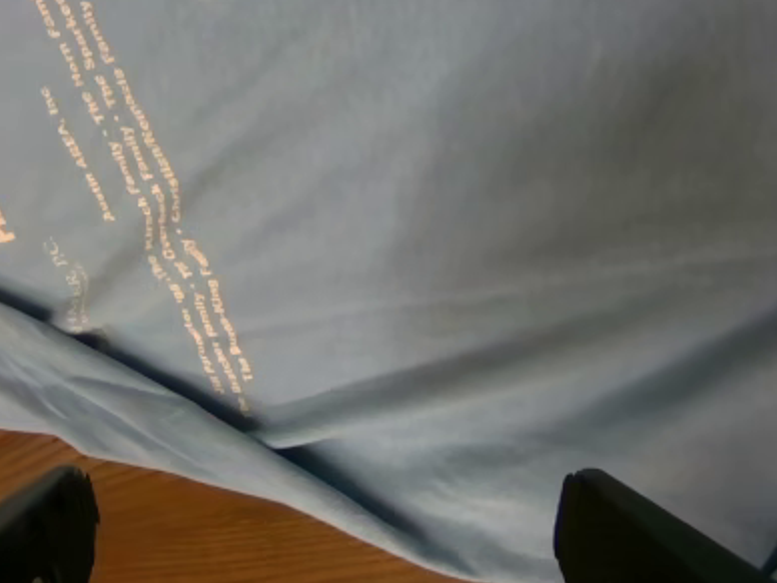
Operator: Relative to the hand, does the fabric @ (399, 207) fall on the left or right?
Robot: right
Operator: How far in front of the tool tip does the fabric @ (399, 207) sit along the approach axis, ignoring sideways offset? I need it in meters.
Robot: 0.135 m
